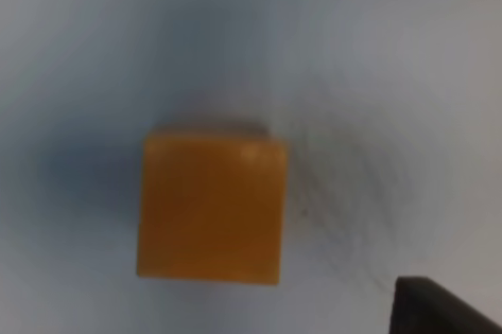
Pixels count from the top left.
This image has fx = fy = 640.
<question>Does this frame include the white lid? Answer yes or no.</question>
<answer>no</answer>
<question>Give the pixel coordinates of the orange cube.</question>
<answer>(209,207)</answer>
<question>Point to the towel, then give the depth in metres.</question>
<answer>I don't see any towel in this image.</answer>
